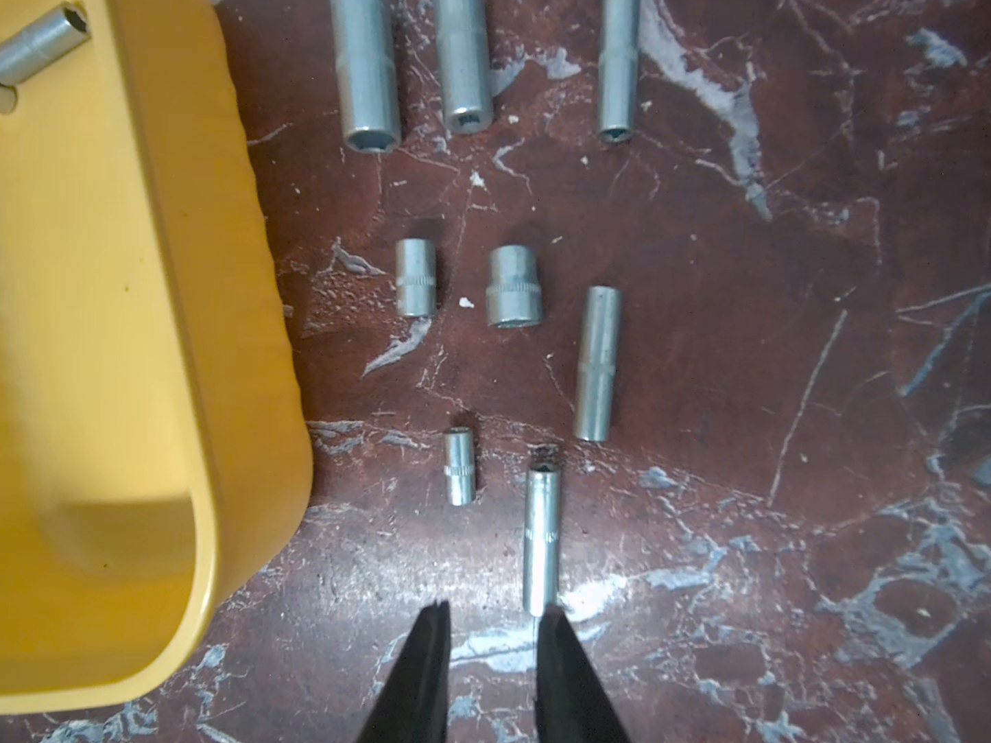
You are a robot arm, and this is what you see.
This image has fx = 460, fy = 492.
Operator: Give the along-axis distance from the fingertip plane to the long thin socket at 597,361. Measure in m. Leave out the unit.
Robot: 0.071
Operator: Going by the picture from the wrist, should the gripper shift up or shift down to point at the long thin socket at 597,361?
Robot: up
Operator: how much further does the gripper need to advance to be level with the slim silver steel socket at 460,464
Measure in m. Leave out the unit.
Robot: 0.068
